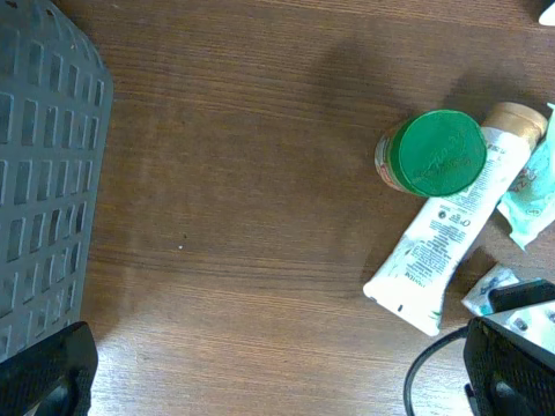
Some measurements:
Pointing the TCP at the grey basket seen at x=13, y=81 means moving it in the image up.
The sideways correction needed to align the end effector with the green packet is twenty-two centimetres to the right.
The approach depth from the fingertips to the green-lidded jar is about twenty centimetres.
The remaining forward travel before the fingers are even with the grey basket is fourteen centimetres.
In the photo, the green-lidded jar is found to the right of the gripper.
